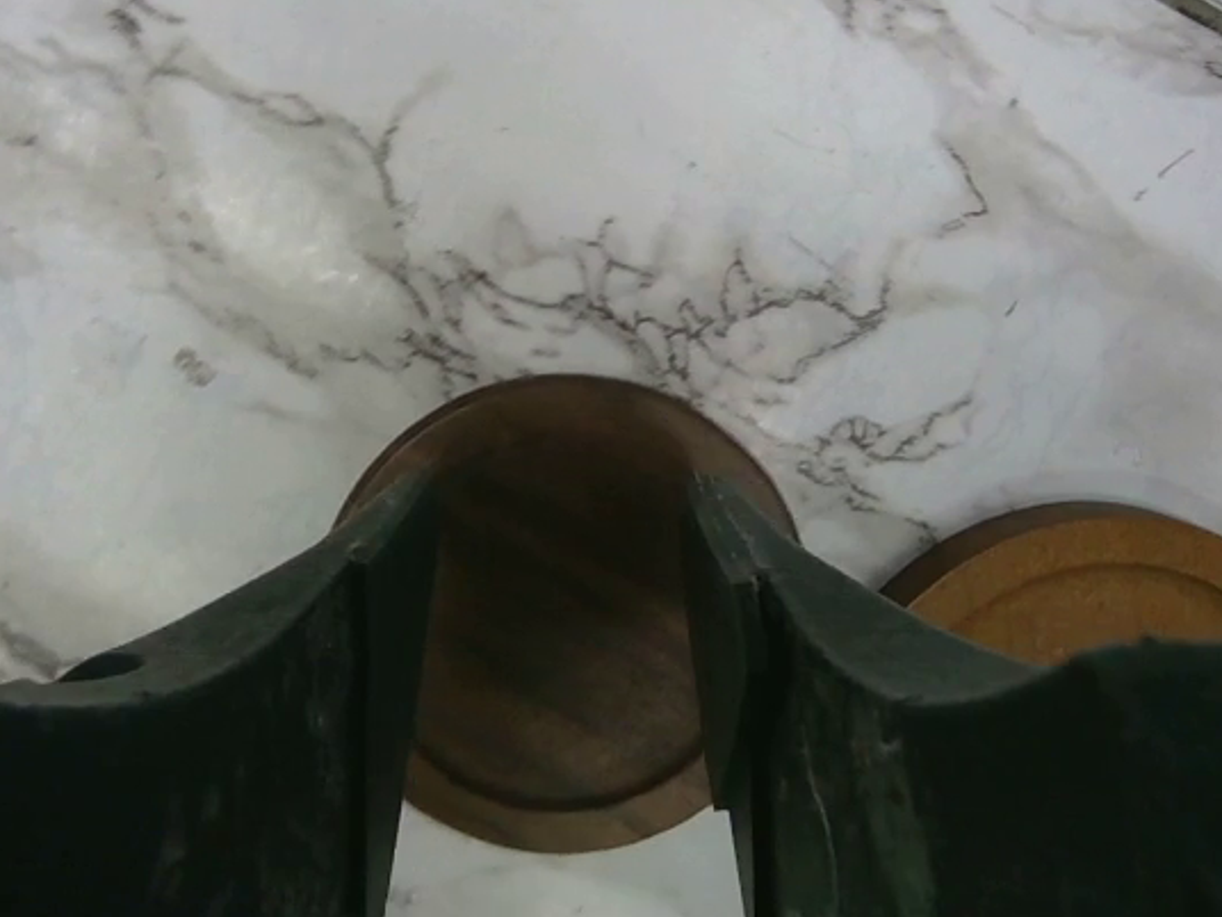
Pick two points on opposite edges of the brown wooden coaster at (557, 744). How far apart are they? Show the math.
Actual size ≈ 8.8 cm
Edges: (532, 379), (643, 836)
Size in pixels = √((643 - 532)² + (836 - 379)²) = 470 px
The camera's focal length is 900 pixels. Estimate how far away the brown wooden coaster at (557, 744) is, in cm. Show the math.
Depth = focal length × actual size / size in pixels = 900 × 8.8 / 470 = 16.9 cm
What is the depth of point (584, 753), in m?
0.165
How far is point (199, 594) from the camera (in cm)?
16.3
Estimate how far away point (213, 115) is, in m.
0.155
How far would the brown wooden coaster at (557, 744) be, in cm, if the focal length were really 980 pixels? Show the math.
Depth = focal length × actual size / size in pixels = 980 × 8.8 / 470 = 18.3 cm
